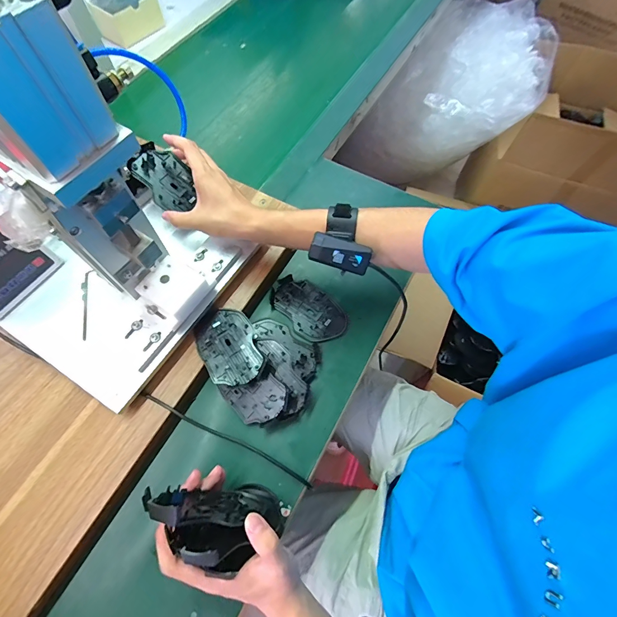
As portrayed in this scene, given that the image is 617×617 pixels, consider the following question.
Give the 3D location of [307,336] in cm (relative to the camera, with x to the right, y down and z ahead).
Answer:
(-0.2, 3.9, 48.5)

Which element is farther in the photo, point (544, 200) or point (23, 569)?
point (544, 200)

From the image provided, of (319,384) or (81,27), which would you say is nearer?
(319,384)

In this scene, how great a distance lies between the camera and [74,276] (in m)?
0.456

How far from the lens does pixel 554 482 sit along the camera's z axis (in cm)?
24.1

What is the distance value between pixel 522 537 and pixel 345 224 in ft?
1.089

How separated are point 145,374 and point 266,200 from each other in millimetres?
314

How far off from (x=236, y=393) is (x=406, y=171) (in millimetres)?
1271

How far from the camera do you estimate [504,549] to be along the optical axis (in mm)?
272

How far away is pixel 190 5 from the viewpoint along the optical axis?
2.794 feet

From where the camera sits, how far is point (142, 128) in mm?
786

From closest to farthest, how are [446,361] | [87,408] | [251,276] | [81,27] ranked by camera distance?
[87,408] < [251,276] < [81,27] < [446,361]

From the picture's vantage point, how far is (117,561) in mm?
369

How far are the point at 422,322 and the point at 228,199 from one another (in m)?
0.544

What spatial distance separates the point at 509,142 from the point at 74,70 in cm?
125.1

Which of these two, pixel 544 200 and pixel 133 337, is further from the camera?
pixel 544 200

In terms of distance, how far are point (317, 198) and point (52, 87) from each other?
0.454 m

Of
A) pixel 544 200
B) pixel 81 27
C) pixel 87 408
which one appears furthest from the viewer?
pixel 544 200

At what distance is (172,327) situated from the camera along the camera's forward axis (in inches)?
16.33

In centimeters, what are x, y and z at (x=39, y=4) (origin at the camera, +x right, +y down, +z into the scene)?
(-13.4, -15.2, 17.1)

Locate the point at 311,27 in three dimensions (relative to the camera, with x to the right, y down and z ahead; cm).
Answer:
(0.7, -76.5, 93.1)

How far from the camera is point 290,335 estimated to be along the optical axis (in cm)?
48.3

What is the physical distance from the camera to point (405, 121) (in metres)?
1.122
